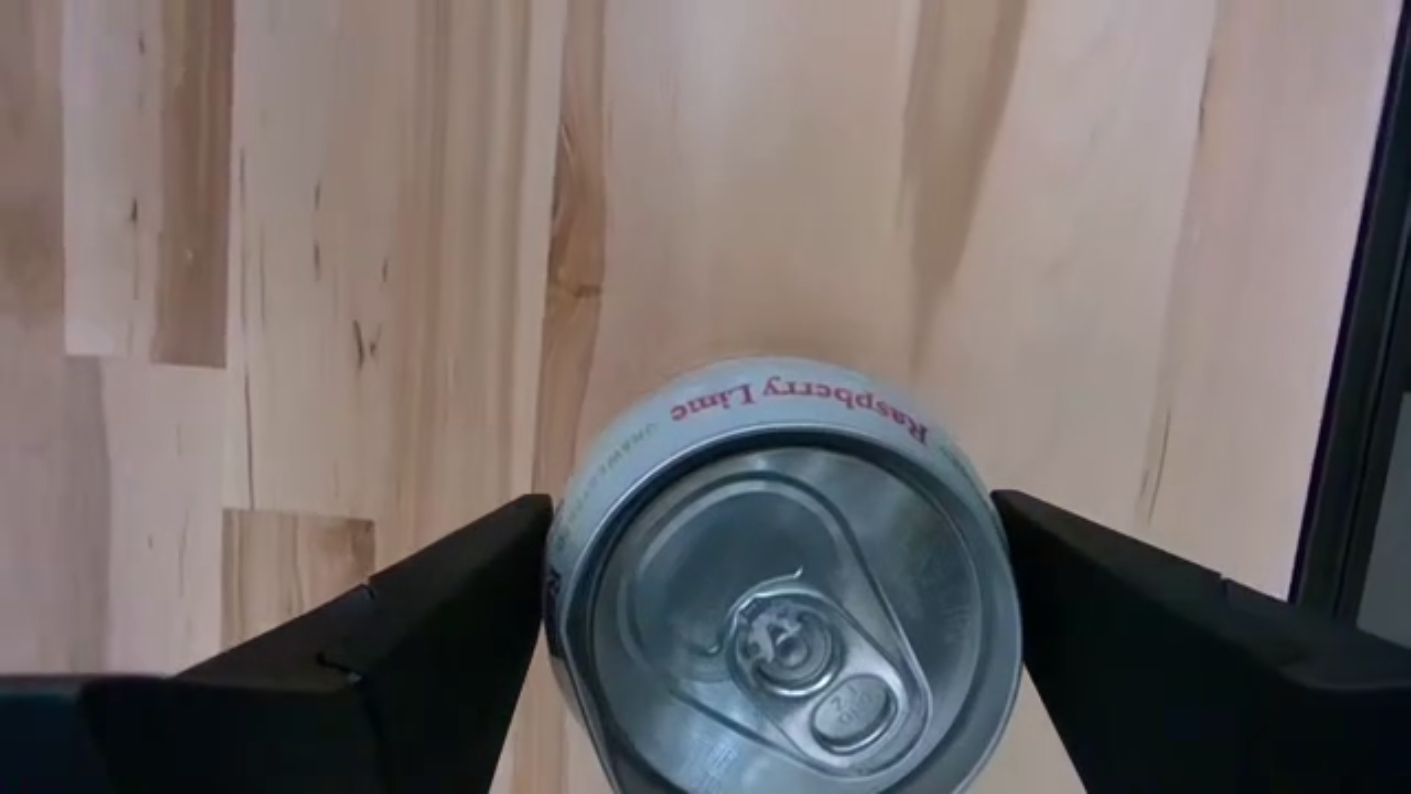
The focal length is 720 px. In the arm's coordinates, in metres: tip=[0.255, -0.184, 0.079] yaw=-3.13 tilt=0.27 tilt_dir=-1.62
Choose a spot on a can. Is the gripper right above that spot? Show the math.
Can: at (781, 603)
Going straight down, the gripper lands at: (776, 527)
Gap right in the picture ≈ -0.001 m
Gap up in the picture ≈ -0.004 m
Picture right, in the arm's axes = (cos(yaw), sin(yaw)) = (cos(-3.13), sin(-3.13)) = (-1.000, -0.012)
Picture up, in the arm's axes = (-sin(yaw), cos(yaw)) = (0.012, -1.000)
Move = gap right × picture right + gap up × picture up = -0.001 × (-1.000, -0.012) + (-0.004) × (0.012, -1.000) = (0.001, 0.004) m
Goal = tip + move = (0.255, -0.184) + (0.001, 0.004) = (0.256, -0.180) m
Length of the move = √(0.001² + 0.004²) = 0.004 m
Lined up (within 0.02 m)? 0.004 < 0.02, so yes
